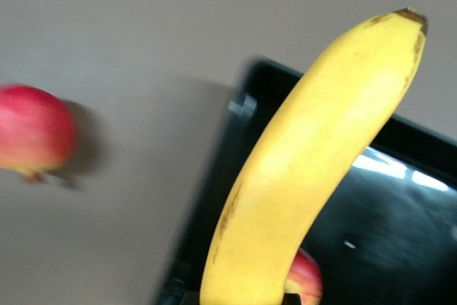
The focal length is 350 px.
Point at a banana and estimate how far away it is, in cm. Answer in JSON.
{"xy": [350, 90], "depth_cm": 11.9}
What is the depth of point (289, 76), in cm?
26.6
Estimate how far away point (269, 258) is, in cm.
13.5
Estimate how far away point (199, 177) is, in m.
0.366
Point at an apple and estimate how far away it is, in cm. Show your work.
Pixel: (22, 127)
Edge pixels: (5, 168), (41, 89)
Apparent size = √((41 - 5)² + (168 - 89)²) = 87 px
Real size ≈ 7.5 cm
Depth = focal length · real size / apparent size = 350 · 7.5 / 87 = 30.2 cm
